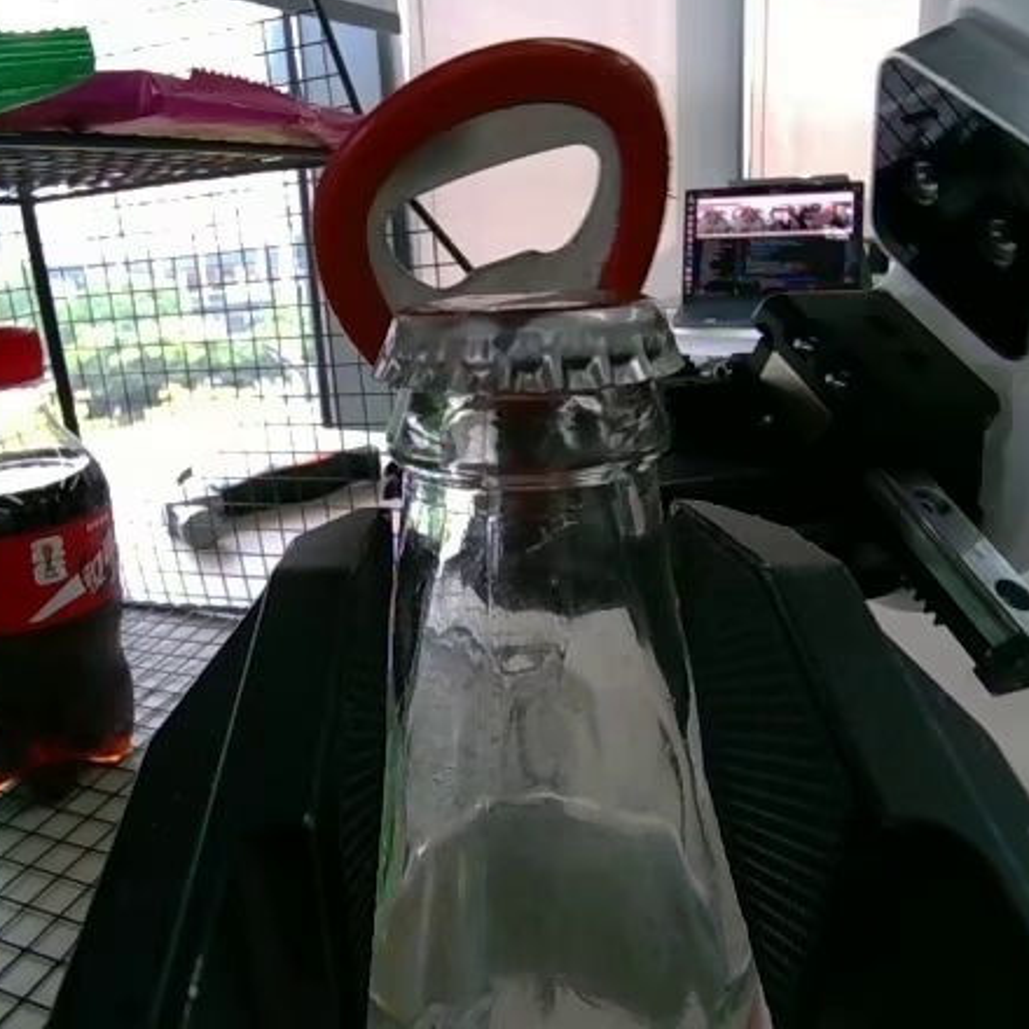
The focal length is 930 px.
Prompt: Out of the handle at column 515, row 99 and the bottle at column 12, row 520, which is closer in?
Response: The handle

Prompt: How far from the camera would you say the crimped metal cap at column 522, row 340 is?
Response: 3.5 in

